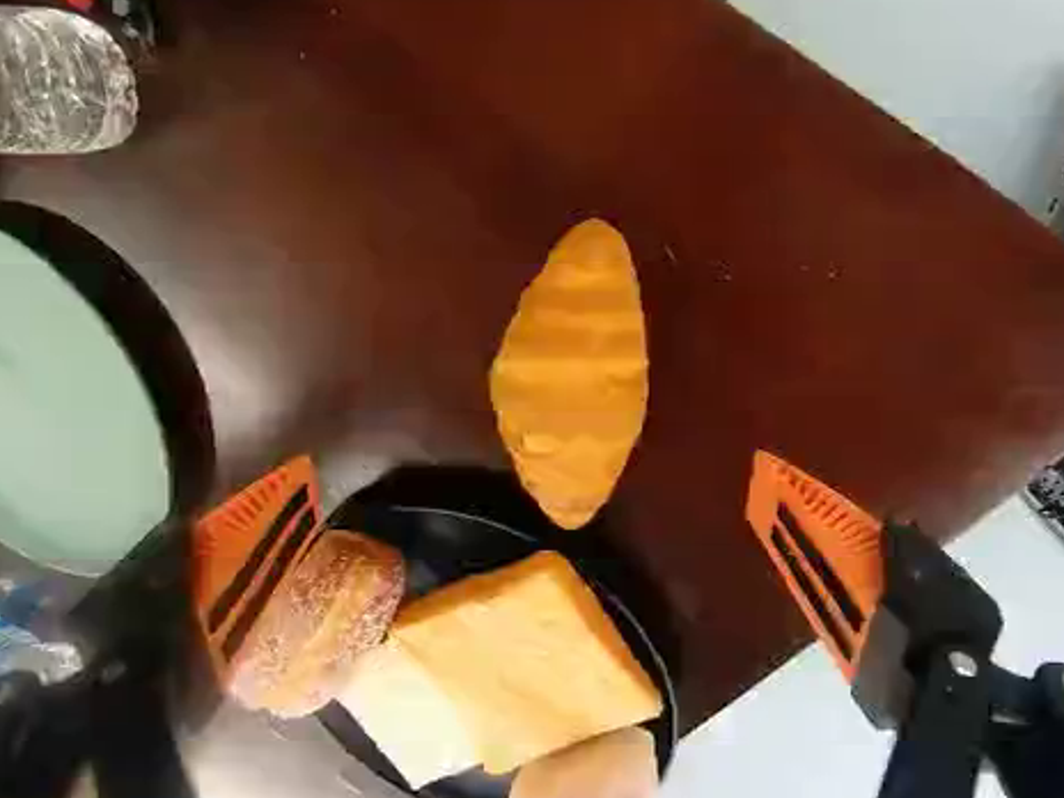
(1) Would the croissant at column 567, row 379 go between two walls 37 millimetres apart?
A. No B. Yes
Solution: A.
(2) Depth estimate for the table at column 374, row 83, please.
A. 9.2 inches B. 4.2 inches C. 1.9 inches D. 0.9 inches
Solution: A.
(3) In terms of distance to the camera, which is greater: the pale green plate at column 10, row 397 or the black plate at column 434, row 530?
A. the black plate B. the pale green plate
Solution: B.
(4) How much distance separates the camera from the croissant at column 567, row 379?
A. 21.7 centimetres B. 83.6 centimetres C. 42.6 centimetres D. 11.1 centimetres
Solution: A.
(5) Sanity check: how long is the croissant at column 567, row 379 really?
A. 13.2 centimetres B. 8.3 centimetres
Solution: A.
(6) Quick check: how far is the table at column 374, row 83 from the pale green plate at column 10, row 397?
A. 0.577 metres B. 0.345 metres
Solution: B.
